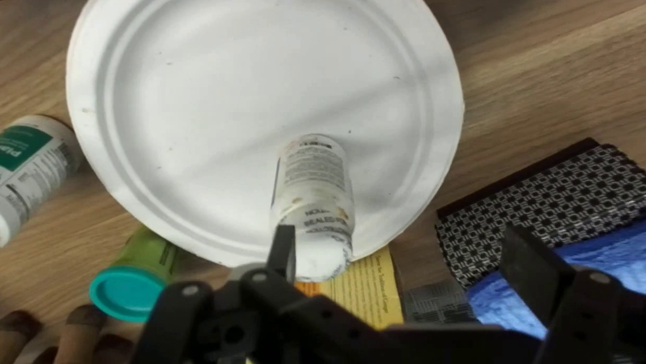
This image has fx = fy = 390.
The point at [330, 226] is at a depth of 18.1 centimeters.
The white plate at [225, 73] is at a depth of 21.9 centimeters.
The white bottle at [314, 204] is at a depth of 18.8 centimeters.
